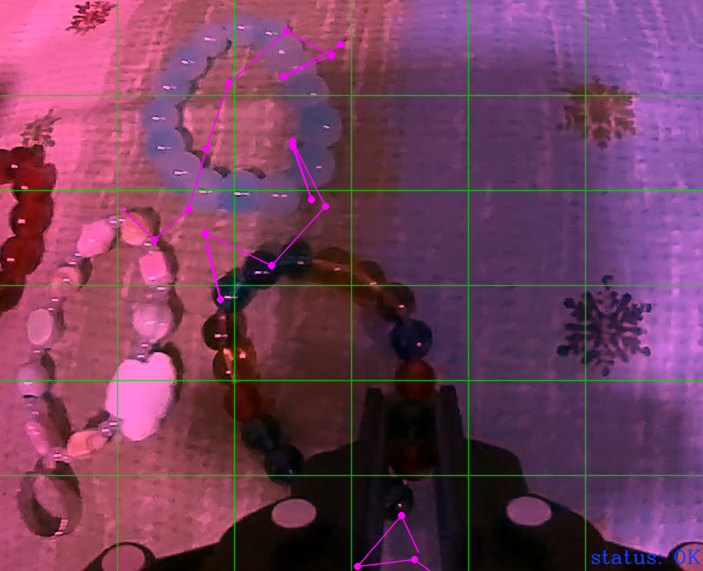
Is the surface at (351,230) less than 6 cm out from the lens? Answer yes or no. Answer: no
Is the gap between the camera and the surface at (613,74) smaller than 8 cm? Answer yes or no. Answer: no
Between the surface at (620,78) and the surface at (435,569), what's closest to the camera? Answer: the surface at (435,569)
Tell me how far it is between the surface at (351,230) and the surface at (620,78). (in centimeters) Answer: approx. 8.8 cm
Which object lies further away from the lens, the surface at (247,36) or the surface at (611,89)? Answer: the surface at (247,36)
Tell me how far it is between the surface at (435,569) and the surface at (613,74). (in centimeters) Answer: approx. 13.8 cm
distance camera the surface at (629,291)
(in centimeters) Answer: approx. 11.9 cm
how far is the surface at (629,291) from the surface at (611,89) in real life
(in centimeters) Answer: approx. 5.9 cm
